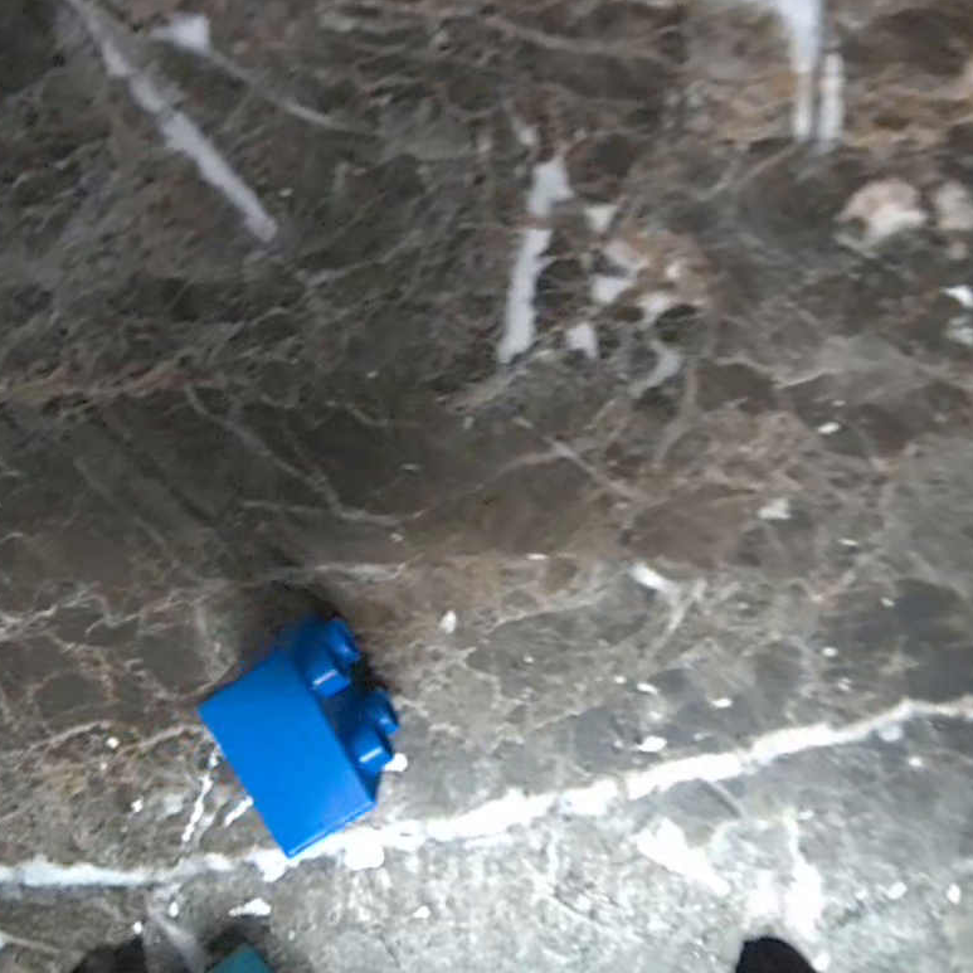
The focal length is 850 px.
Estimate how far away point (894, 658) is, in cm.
17.7
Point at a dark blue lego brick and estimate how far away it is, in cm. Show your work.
Location: (298, 721)
Edge pixels: (265, 656), (360, 816)
Span in pixels = √((360 - 265)² + (816 - 656)²) = 186 px
Physical span ≈ 3.2 cm
Depth = focal length × physical span / span in pixels = 850 × 3.2 / 186 = 14.6 cm
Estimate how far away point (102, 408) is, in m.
0.18
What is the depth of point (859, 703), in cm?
17.8
